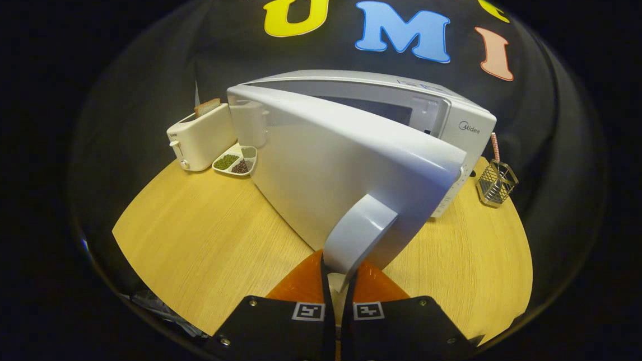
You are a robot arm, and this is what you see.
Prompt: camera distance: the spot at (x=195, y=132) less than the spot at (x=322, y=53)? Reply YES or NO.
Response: YES

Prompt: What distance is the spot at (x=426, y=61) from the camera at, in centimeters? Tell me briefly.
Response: About 42.5 cm from the camera.

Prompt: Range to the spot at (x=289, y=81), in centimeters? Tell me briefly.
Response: I'd say 23.3 cm.

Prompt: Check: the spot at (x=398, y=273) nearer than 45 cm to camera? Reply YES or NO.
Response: YES

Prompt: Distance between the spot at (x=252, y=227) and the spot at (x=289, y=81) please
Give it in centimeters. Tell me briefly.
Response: approx 28.7 cm

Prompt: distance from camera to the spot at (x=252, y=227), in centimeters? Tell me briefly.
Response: It's roughly 31.0 cm from the lens.

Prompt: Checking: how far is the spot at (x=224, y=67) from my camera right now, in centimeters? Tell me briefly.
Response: About 62.8 cm from the camera.

